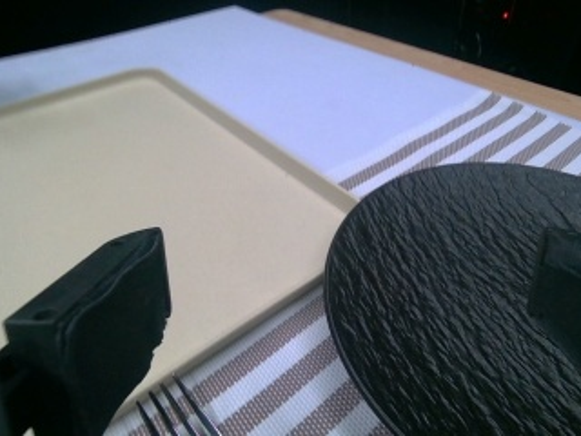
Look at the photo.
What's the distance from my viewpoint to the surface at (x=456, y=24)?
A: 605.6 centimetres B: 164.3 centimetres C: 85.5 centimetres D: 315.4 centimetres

B

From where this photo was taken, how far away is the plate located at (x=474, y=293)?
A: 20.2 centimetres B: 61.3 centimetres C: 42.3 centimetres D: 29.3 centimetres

A

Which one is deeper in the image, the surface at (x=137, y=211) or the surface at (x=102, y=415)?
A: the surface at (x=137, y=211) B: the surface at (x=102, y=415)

A

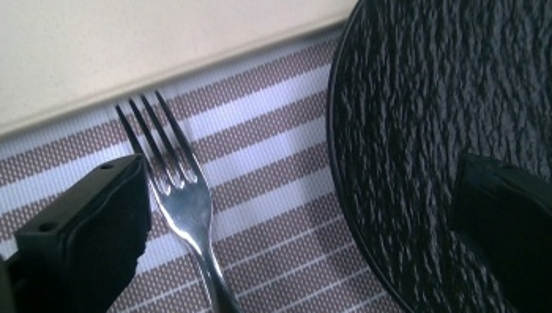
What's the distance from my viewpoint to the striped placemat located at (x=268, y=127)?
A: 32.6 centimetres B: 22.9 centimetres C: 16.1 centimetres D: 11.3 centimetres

C

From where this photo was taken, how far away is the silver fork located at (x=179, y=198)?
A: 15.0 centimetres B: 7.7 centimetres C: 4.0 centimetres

A

